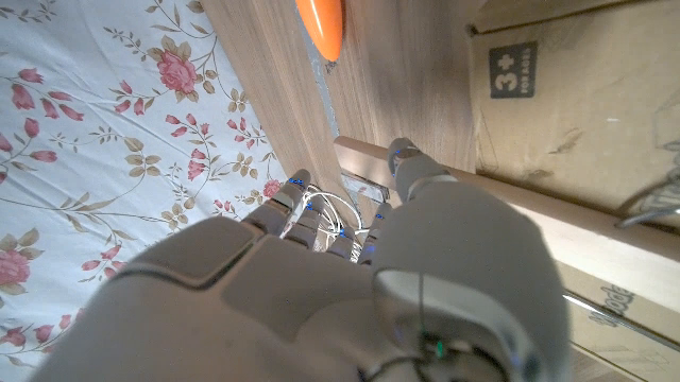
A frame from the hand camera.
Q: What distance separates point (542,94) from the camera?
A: 9.7 cm
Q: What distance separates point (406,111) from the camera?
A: 23.1 cm
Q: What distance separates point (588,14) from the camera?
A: 7.5 cm
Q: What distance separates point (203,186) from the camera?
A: 49.3 cm
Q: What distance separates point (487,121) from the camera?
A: 11.9 cm
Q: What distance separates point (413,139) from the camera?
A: 24.6 cm
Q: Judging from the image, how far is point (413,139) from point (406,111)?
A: 2.9 cm
